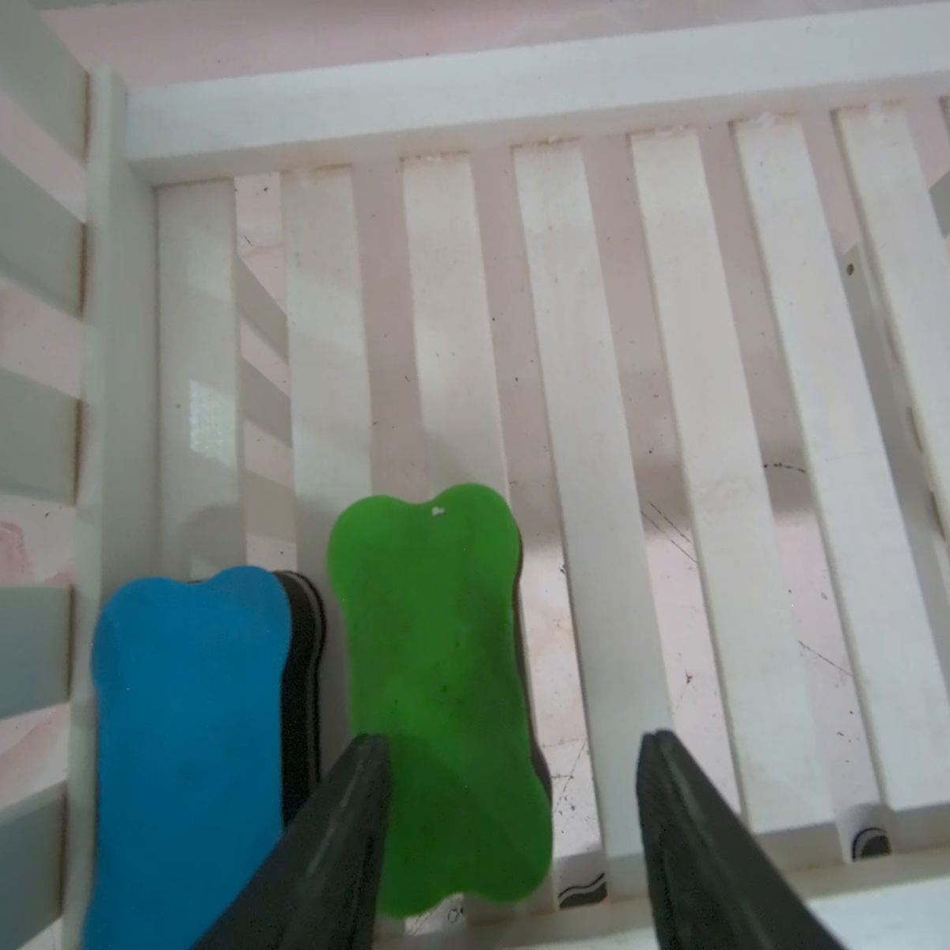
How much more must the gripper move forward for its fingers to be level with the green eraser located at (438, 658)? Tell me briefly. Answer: The approach-axis offset between the TCP and the green eraser located at (438, 658) is 0.011 m.
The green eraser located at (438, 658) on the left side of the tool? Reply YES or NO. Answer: YES
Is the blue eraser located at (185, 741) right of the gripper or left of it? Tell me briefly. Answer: From the hand's current position, the blue eraser located at (185, 741) is to the left.
